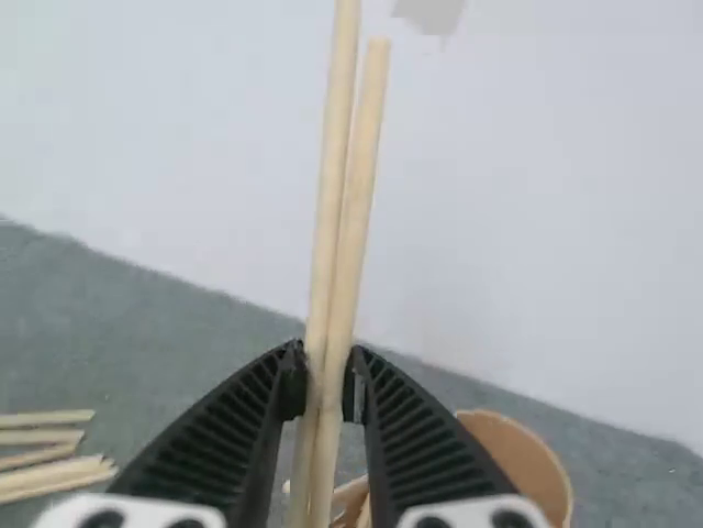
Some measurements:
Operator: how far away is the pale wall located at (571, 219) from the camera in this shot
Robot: 497 mm
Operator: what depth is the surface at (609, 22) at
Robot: 410 mm
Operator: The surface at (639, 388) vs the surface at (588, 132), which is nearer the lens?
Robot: The surface at (588, 132)
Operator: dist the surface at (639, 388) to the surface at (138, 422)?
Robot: 548 mm
